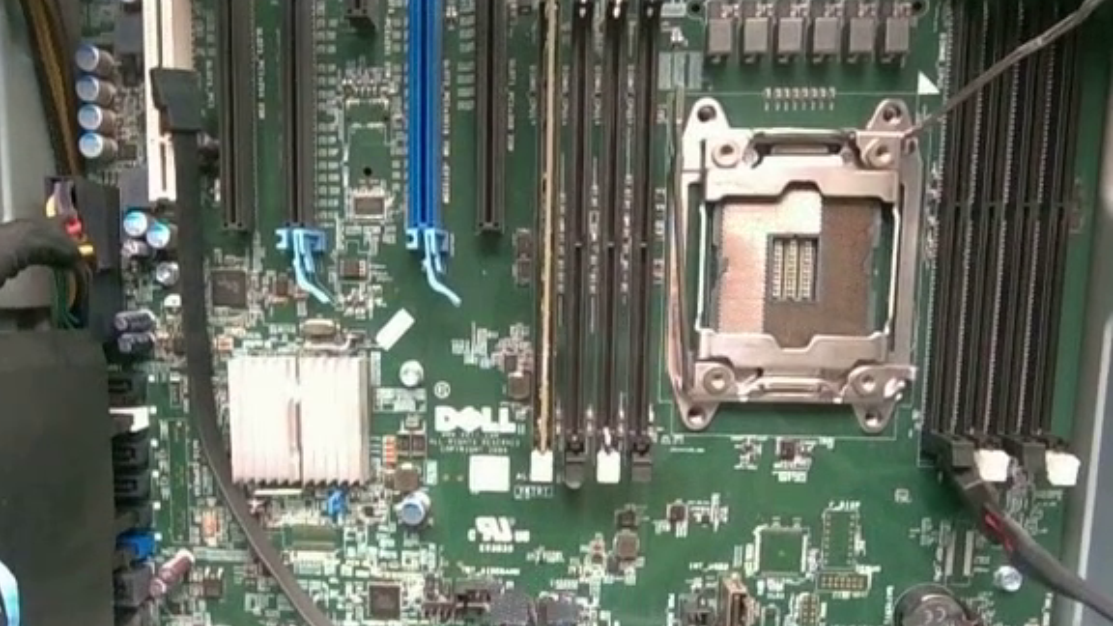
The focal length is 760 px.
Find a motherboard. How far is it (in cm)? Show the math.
Pixel: (613, 313)
Opposite edges: (126, 306), (1081, 306)
Span in the image = 1081 - 126 = 955 px
Actual span ~ 31.1 cm
Distance = focal length * actual span / span in the image = 760 * 31.1 / 955 = 24.7 cm
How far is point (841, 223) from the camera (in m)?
0.236
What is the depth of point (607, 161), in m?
0.240
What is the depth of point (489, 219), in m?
0.241
